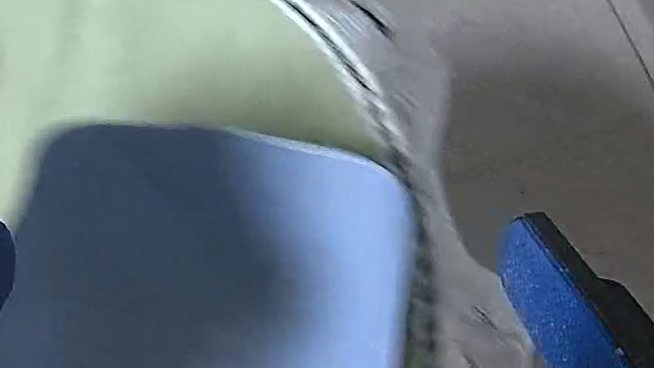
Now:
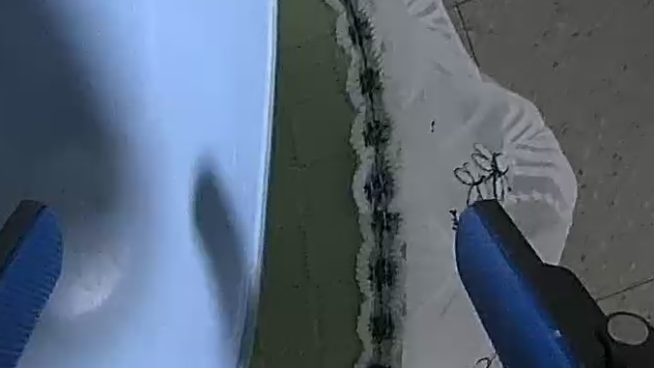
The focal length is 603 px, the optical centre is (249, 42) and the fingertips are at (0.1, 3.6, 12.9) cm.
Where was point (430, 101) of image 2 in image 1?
[449, 277]
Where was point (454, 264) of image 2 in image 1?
out of view
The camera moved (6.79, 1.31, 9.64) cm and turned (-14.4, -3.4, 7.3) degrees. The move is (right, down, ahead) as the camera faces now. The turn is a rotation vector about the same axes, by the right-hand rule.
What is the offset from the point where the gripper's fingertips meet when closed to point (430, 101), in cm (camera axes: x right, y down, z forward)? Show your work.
Same point in image 1: (449, 277)
Lens distortion: too large to triangulate
Estimated depth ≈ 16.1 cm
Right of the camera ≈ 5.0 cm
Down from the camera ≈ 1.7 cm
Offset = (right, down, depth) - fingertips = (5.0, 1.7, 16.1) - (0.1, 3.6, 12.9) = (4.9, -1.9, 3.2) cm
Between the fingers? no
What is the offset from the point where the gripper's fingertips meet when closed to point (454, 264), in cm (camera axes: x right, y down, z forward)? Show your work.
Same point in image 1: out of view, so can't triangulate
Estimated depth ≈ 14.3 cm
Right of the camera ≈ 5.4 cm
Down from the camera ≈ 5.8 cm
Offset = (right, down, depth) - fingertips = (5.4, 5.8, 14.3) - (0.1, 3.6, 12.9) = (5.3, 2.2, 1.4) cm
Between the fingers? no
